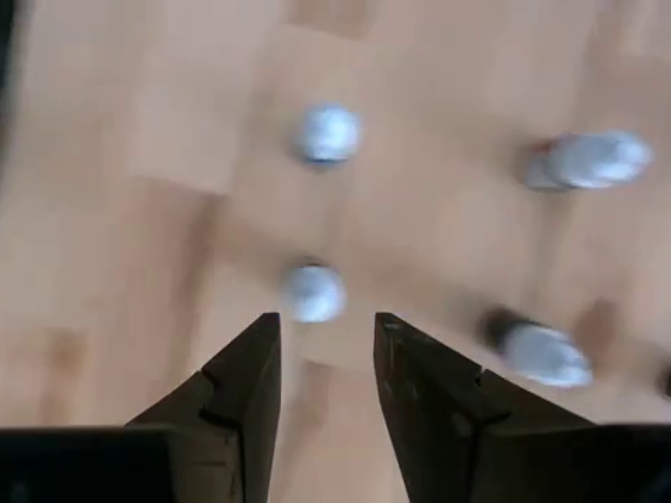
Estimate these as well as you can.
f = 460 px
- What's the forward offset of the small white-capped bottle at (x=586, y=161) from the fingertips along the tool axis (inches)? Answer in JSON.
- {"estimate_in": 1.7}
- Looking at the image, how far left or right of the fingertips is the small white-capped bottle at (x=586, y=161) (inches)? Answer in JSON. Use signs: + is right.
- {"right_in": 3.2}
